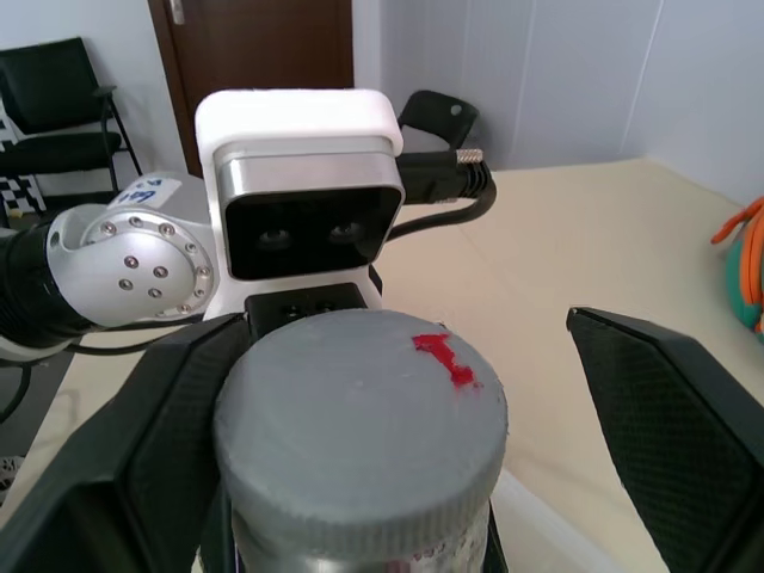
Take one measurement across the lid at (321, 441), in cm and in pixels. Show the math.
Actual span ≈ 4.3 cm
Opposite edges: (216, 441), (505, 441)
Span in the image = 505 - 216 = 289 px
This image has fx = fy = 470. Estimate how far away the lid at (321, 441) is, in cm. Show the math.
Depth = focal length × actual span / span in the image = 470 × 4.3 / 289 = 7.0 cm
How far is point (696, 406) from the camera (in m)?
0.064
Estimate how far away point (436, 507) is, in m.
0.061
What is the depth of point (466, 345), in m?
0.083
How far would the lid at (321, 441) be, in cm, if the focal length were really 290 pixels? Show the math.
Depth = focal length × actual span / span in the image = 290 × 4.3 / 289 = 4.3 cm
